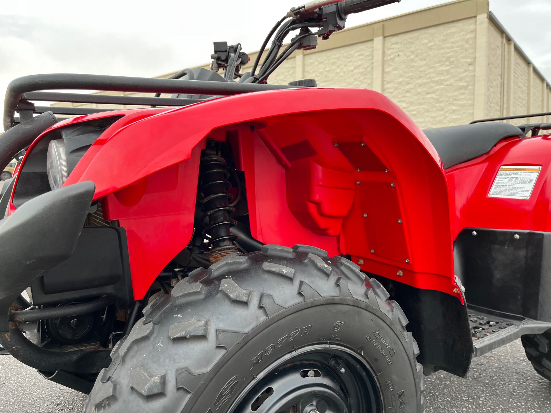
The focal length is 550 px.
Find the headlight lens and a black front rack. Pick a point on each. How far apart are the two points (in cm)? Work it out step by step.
Headlight lens: pixel (56, 163), depth ~ 109.0 cm
Black front rack: pixel (107, 84), depth ~ 109.6 cm
Difference in the image plane ~ 18.5 cm
Depth difference = 109.6 - 109.0 = 0.6 cm
Distance = sqrt(difference in the image plane**2 + depth difference**2) = sqrt(18.5**2 + 0.6**2) = 18.5 cm
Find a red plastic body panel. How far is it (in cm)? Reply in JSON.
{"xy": [287, 181], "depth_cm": 136.8}
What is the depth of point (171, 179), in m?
1.140
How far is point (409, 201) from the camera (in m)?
1.334
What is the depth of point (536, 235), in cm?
161.7
